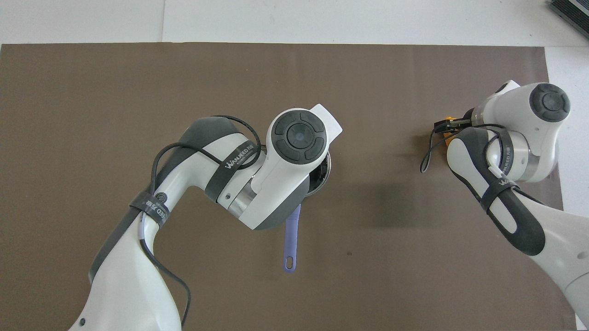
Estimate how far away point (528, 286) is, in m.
0.844
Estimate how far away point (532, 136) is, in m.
0.552
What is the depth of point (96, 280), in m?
0.337
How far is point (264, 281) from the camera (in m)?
0.838
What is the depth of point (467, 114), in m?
0.734
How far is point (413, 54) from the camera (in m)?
0.931
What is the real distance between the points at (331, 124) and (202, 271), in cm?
55.7
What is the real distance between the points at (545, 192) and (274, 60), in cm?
85.6
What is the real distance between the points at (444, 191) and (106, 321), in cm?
83.3
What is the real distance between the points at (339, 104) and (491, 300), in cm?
66.7
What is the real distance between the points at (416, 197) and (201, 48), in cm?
75.2
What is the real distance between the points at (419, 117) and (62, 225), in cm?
102.6
